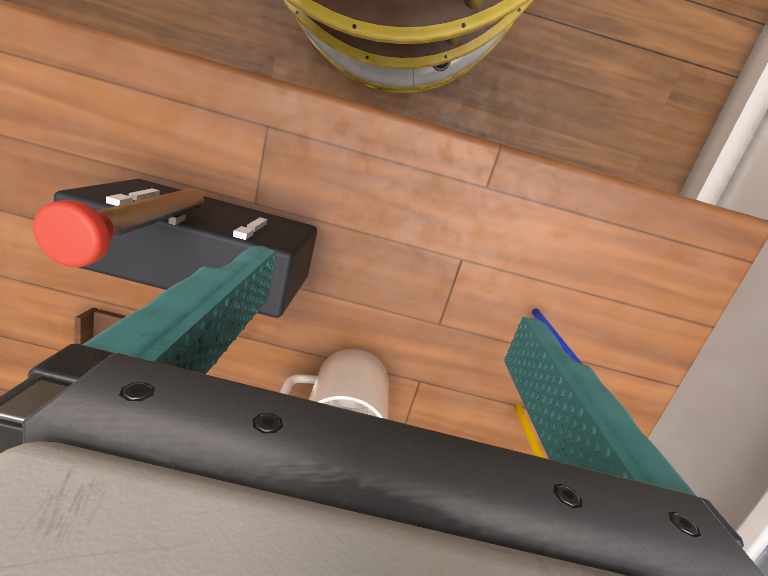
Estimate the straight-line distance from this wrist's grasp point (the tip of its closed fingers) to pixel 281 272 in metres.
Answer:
0.23

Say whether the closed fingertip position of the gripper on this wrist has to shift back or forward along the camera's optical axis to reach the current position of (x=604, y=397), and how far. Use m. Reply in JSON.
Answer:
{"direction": "back", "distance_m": 0.057}

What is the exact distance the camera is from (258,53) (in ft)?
3.85

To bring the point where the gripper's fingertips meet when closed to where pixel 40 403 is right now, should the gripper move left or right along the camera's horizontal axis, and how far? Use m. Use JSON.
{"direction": "left", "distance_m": 0.063}

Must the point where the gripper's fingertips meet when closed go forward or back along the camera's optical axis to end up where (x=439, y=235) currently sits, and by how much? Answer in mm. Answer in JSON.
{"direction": "forward", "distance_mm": 315}

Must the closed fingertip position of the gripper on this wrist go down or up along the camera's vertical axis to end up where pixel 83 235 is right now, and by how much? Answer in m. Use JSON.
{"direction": "up", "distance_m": 0.040}

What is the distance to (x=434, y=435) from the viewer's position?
7.4cm

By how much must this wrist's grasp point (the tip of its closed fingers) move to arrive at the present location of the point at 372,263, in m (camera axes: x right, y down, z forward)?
(-0.019, -0.039, 0.330)

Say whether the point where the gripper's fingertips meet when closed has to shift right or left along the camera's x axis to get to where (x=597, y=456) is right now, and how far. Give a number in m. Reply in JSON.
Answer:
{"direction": "right", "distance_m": 0.052}

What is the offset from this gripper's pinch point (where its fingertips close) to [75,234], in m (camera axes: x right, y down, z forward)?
(-0.186, -0.040, 0.059)

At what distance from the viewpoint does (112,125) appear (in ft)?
1.55

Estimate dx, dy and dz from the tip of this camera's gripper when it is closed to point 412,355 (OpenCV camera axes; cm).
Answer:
(3.4, 8.2, 37.2)

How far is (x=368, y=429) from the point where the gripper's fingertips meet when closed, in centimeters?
11.6

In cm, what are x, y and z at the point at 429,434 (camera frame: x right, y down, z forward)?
(0.8, 2.6, 7.4)

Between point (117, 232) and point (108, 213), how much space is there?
13mm

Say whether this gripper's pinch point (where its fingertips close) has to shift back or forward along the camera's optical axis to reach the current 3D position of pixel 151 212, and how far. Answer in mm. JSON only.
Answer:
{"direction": "forward", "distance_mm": 131}

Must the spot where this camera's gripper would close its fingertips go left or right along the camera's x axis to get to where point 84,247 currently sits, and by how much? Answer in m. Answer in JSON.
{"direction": "left", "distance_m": 0.183}

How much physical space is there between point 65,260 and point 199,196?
0.522ft

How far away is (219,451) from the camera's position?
0.06m
